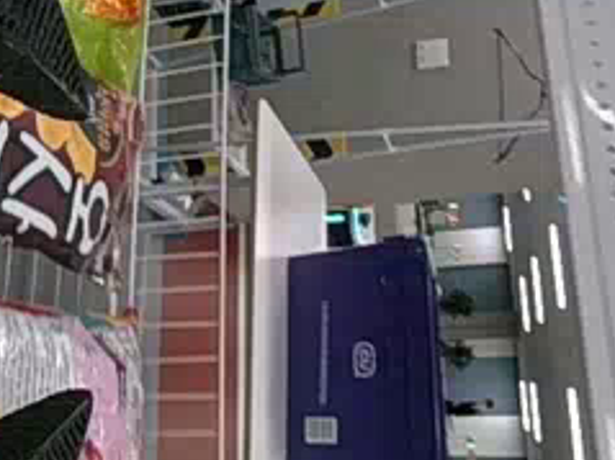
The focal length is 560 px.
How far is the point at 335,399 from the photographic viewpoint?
1.185 meters

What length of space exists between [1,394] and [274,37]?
2.006 metres

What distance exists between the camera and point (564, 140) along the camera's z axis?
38.0 centimetres

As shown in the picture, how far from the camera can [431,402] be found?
1116 mm

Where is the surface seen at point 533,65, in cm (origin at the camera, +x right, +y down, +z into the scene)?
(85.7, -62.3, 212.9)

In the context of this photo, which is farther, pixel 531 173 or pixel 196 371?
pixel 531 173

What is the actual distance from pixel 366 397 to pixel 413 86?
4.794 ft

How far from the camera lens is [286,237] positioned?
1362mm

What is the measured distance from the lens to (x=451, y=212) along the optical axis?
9384 mm

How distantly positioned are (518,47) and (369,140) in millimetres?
668

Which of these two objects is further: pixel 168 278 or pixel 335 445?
pixel 168 278

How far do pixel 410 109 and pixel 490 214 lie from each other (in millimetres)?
7412

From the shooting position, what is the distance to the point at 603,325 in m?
0.345

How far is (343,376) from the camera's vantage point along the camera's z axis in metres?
1.196

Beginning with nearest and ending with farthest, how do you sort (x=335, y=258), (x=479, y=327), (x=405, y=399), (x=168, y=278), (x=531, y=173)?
(x=405, y=399), (x=335, y=258), (x=168, y=278), (x=531, y=173), (x=479, y=327)

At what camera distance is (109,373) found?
330mm

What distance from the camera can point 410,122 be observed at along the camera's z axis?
7.299 feet

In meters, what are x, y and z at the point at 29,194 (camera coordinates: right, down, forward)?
(-0.155, -0.020, 0.312)

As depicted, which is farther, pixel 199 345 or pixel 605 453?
pixel 199 345

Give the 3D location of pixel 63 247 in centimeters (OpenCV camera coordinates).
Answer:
(-15.0, 1.1, 34.2)

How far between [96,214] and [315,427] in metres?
0.930

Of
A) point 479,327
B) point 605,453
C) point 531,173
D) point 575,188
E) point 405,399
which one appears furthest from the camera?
point 479,327

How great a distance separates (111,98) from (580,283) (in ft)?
1.138
